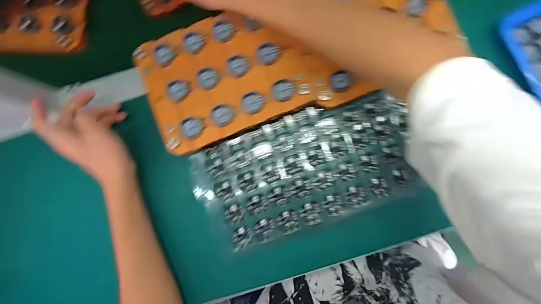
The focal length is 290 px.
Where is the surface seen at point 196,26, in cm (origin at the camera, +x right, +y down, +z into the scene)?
(-9.3, -15.9, 36.5)

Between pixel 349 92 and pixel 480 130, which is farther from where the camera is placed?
pixel 349 92

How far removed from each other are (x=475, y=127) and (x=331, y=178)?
21.6 cm

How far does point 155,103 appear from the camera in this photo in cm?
36.7

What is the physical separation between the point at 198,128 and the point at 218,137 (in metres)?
0.026

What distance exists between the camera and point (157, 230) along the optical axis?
0.402 meters

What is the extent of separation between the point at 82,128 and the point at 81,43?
161 mm

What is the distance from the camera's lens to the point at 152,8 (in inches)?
16.15

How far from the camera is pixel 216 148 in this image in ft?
1.217

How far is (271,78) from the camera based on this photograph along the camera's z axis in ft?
1.176

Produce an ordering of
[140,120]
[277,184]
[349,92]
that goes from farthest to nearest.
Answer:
[140,120], [277,184], [349,92]

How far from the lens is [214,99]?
35.7 cm

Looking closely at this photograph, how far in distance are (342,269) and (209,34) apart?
1.223 feet

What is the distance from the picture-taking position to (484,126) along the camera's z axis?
167 millimetres

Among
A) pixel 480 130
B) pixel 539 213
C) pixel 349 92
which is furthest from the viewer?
pixel 349 92

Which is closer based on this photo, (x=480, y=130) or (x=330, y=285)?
(x=480, y=130)

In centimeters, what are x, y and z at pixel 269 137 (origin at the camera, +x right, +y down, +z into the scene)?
(-0.1, -2.0, 37.1)

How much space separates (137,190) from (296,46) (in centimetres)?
27.3

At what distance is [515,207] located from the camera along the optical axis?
0.515 feet

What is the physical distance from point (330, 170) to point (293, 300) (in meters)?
0.190

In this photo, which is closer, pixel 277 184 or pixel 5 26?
pixel 277 184

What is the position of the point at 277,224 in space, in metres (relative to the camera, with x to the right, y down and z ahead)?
(0.009, 0.094, 0.374)

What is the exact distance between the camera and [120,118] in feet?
1.291
